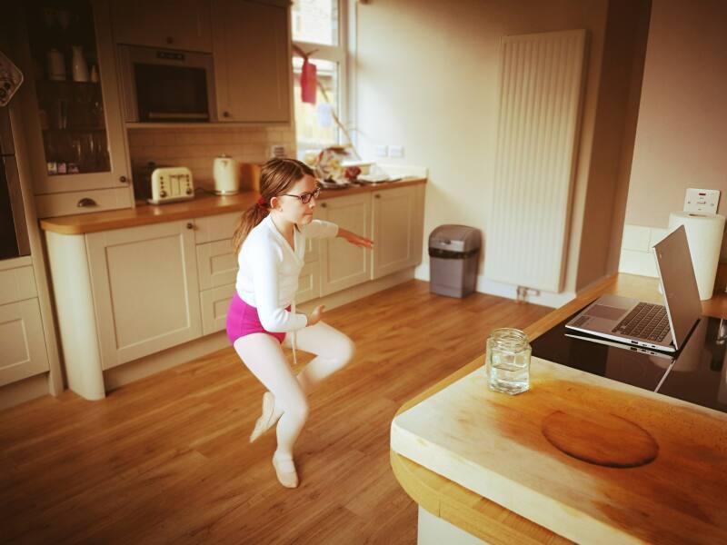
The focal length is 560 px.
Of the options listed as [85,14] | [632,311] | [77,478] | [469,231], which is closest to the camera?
[632,311]

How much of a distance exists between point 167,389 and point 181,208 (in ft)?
3.19

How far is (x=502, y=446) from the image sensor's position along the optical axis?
0.97m

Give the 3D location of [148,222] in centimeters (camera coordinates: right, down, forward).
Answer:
(-108, -25, 282)

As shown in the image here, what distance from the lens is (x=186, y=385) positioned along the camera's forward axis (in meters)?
2.98

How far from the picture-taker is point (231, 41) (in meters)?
3.46

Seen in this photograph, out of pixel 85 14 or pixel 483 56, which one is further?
pixel 483 56

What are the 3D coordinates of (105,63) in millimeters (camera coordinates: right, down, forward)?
(-1309, -1064, 2855)

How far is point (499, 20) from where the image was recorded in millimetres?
4043

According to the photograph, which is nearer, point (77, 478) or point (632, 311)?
point (632, 311)

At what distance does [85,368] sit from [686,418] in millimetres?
2627

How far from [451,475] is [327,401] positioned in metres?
1.90

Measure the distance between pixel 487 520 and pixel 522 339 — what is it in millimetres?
413

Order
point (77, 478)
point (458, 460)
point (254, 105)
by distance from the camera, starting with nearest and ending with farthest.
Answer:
point (458, 460) → point (77, 478) → point (254, 105)

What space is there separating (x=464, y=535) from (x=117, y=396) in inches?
92.1

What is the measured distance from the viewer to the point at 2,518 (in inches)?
78.8

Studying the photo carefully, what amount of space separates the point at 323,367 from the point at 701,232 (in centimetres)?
140

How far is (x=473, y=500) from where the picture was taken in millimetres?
916

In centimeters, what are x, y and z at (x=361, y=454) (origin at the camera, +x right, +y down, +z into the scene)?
(-1, 77, 237)

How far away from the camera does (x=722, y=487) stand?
0.87 m

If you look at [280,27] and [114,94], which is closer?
[114,94]

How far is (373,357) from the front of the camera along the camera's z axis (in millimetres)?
3338

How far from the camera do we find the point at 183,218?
2975 mm
